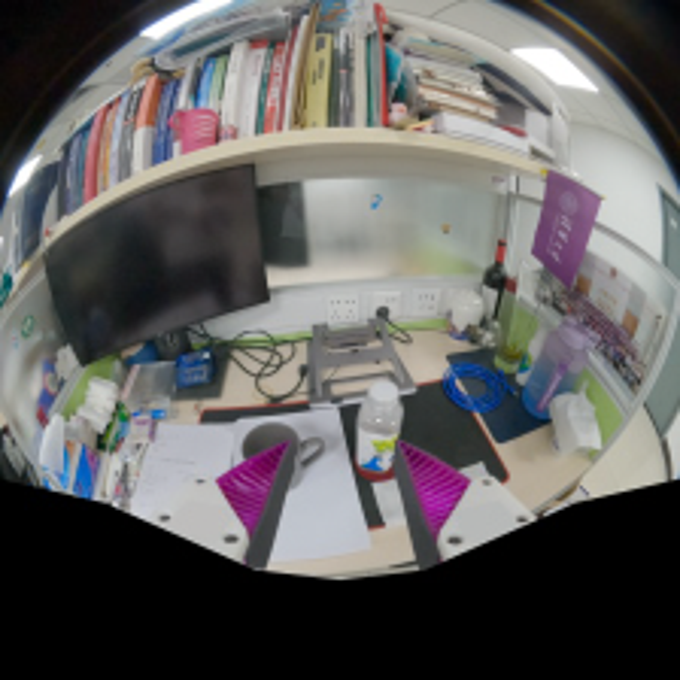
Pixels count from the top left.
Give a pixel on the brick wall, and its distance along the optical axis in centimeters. not in this picture
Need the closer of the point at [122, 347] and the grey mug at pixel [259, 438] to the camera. the grey mug at pixel [259, 438]
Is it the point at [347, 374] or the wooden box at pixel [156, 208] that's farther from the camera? not visible
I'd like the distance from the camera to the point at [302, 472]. 38.3 centimetres
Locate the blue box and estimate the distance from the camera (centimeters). [195, 368], 56.8 centimetres
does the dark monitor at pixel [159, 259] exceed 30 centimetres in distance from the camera yes
